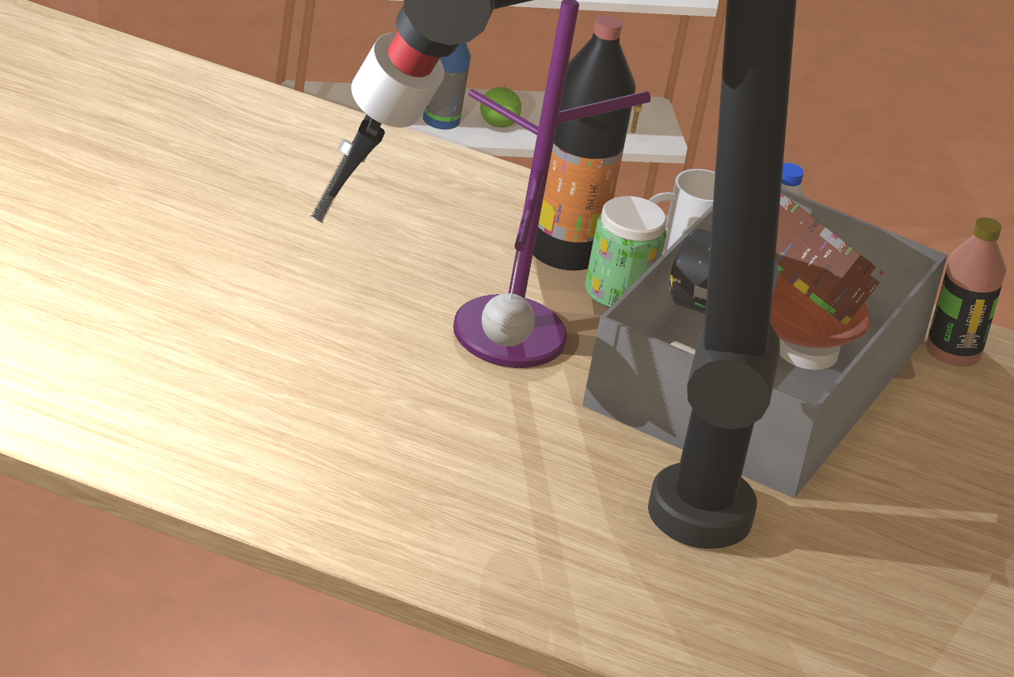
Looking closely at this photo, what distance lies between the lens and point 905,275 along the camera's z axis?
3.823m

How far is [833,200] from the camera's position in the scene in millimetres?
5779

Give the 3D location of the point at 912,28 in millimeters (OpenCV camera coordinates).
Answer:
(777, -594, 6335)

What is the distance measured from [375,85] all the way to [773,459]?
2.118 feet

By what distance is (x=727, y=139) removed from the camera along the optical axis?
10.593 ft

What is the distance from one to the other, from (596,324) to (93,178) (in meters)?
0.618

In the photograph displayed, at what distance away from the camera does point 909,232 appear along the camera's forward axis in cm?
572.9

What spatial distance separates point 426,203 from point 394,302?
0.218 meters

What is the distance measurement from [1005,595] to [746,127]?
2.043 ft

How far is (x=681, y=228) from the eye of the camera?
3895 millimetres

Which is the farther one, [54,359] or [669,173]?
[669,173]

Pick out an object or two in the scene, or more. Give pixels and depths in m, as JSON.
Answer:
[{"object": "jar", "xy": [623, 246], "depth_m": 3.756}, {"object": "ball", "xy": [508, 319], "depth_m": 3.504}]

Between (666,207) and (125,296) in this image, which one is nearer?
(125,296)

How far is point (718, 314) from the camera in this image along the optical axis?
3.338 meters

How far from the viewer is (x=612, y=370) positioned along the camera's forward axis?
3605 mm

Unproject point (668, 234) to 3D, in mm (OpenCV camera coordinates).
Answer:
(191, -123, 3917)

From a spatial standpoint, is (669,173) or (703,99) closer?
(703,99)

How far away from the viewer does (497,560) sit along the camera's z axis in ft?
11.171
